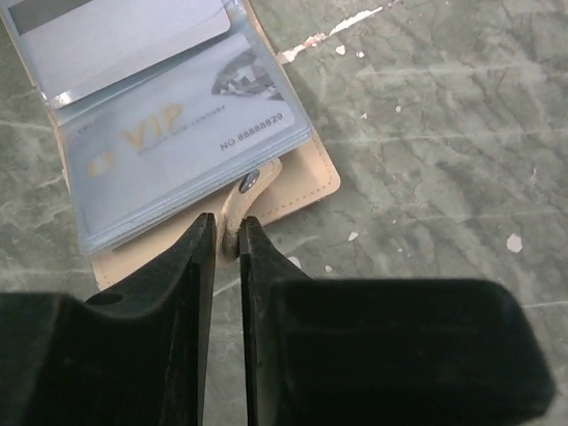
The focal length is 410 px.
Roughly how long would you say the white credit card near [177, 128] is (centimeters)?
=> 9.0 cm.
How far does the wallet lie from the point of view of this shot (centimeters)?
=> 17.2 cm.
